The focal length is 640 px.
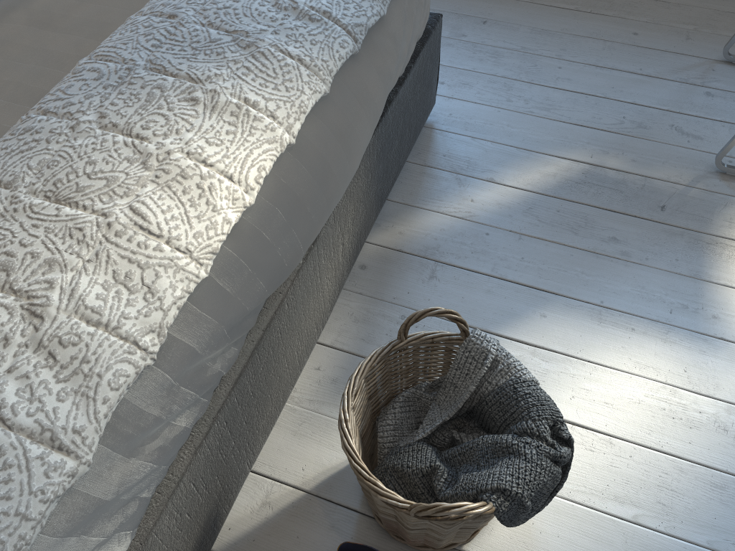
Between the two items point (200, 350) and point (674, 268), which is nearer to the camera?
point (200, 350)

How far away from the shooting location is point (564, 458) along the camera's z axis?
3.07ft

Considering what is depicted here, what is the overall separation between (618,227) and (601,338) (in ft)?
1.15

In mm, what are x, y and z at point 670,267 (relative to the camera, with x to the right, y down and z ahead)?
(724, -46, 1522)

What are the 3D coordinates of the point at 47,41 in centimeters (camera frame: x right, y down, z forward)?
(-58, -44, 115)

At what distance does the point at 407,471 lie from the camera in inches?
40.1

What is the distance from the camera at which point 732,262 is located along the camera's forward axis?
153cm

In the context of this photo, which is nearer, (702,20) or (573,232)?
(573,232)

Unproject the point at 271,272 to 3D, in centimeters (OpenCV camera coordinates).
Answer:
(-15, -2, 96)

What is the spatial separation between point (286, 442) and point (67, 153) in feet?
2.21

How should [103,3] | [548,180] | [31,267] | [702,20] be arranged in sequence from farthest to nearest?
[702,20]
[548,180]
[103,3]
[31,267]

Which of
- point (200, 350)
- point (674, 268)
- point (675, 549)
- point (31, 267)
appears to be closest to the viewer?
point (31, 267)

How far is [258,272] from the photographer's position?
0.94 m

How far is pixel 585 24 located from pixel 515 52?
31 centimetres

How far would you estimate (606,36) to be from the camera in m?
2.13

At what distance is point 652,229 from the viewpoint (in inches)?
62.9

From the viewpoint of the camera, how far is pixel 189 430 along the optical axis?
869 millimetres

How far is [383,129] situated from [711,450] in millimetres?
940

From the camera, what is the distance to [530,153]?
5.84 ft

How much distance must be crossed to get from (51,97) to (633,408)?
1203mm

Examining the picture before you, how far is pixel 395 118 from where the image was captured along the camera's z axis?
149 centimetres

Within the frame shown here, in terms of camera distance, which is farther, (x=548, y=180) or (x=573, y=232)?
(x=548, y=180)

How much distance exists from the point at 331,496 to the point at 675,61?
5.73 feet
